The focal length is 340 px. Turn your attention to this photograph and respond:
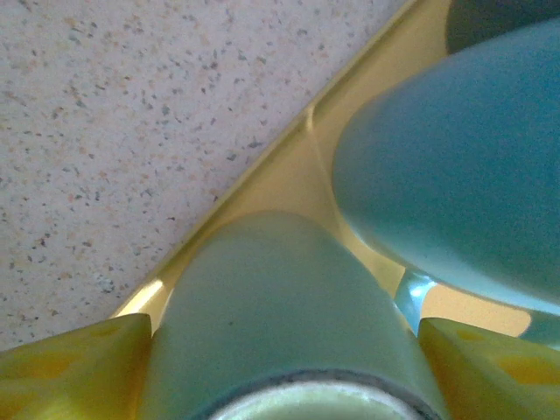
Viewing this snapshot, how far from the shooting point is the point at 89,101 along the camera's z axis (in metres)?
0.15

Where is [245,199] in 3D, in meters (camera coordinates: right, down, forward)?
(-0.015, -0.004, 0.151)

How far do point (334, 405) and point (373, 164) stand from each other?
0.247 ft

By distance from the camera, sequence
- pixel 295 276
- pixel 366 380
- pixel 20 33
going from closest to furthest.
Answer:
pixel 366 380
pixel 295 276
pixel 20 33

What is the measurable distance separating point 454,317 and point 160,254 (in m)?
0.14

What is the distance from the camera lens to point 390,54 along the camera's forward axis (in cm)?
15.2

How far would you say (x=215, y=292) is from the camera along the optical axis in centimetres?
8.1

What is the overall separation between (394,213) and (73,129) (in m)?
0.14

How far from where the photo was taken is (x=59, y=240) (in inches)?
5.90

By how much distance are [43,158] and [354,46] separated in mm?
146

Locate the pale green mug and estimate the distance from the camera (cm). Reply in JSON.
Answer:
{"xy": [271, 262], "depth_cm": 8.9}

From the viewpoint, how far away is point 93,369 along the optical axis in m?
0.07

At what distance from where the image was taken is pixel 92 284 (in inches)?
6.01

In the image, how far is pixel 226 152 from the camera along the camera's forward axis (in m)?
0.15

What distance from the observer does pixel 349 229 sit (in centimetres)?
15.7

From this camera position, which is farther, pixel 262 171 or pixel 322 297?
pixel 262 171

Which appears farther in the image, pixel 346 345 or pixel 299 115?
pixel 299 115

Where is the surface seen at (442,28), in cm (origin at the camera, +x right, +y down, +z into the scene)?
(7.3, -8.2, 15.2)
